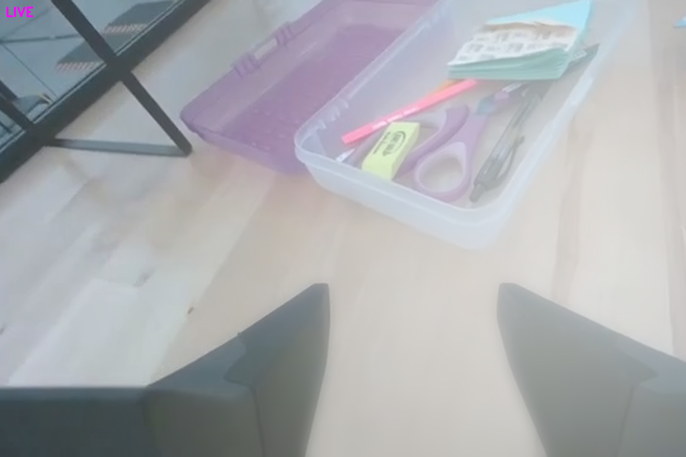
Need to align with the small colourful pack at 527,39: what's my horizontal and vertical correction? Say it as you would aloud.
right: nine centimetres, up: eight centimetres

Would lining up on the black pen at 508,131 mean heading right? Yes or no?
yes

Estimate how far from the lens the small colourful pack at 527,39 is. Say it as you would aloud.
twenty-seven centimetres

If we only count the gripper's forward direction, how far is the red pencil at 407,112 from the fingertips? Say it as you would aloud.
nineteen centimetres

